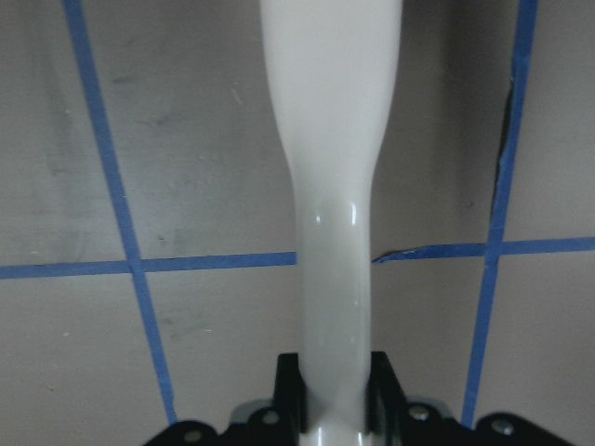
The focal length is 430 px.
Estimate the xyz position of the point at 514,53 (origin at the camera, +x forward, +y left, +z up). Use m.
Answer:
(0.227, -0.114, 0.090)

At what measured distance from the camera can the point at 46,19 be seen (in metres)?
0.229

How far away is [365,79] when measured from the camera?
13.2 centimetres

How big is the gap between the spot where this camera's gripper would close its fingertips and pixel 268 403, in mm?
45

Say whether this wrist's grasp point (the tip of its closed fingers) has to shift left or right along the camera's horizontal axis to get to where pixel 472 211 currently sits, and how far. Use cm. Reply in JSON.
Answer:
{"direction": "right", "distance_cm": 9.6}

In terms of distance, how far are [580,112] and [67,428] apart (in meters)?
0.440

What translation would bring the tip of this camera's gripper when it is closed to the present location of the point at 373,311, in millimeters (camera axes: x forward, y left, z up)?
(144, -40, -3)

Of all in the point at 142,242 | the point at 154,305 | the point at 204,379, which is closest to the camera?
the point at 142,242

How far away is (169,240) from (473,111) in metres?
0.201

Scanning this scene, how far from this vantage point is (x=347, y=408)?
0.140m

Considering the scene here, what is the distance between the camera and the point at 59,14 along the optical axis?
0.746 feet

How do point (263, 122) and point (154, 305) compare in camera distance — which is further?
point (154, 305)

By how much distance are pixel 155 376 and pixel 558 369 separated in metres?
0.306

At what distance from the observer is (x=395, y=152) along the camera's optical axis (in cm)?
25.4

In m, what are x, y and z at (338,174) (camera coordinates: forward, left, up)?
(0.135, -0.012, 0.016)

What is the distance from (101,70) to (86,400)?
0.259 meters

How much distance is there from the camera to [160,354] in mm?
325

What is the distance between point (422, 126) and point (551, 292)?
0.497ft

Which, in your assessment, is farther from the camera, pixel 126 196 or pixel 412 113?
pixel 126 196

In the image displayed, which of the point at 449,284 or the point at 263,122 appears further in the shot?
the point at 449,284

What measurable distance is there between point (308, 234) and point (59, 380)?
0.990 ft

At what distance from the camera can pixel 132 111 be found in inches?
9.79

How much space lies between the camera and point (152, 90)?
0.799 feet

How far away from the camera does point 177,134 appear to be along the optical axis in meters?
0.254

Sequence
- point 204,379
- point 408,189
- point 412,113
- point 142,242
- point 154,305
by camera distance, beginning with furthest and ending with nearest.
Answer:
1. point 204,379
2. point 154,305
3. point 142,242
4. point 408,189
5. point 412,113

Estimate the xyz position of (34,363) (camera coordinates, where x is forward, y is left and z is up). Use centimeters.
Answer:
(33.1, 20.3, -10.7)

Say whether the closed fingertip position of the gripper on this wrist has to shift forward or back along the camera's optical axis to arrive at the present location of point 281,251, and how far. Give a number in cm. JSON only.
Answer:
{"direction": "forward", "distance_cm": 12.5}
